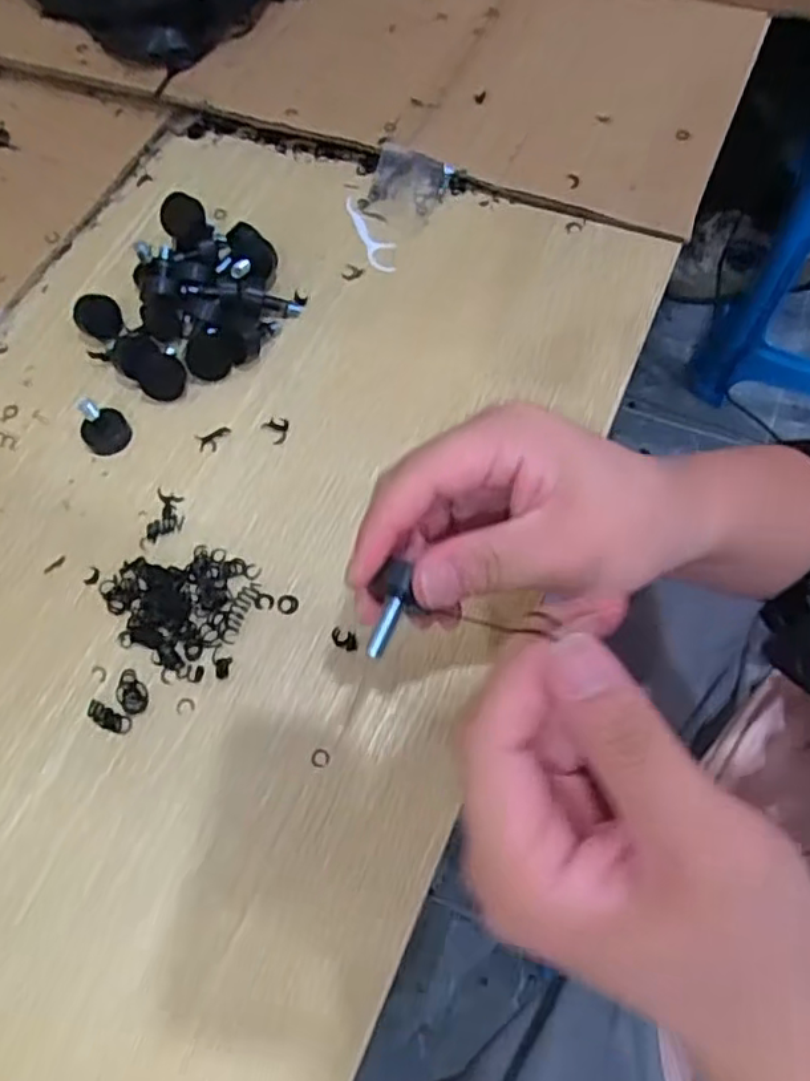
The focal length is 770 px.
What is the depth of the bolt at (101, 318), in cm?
44.7
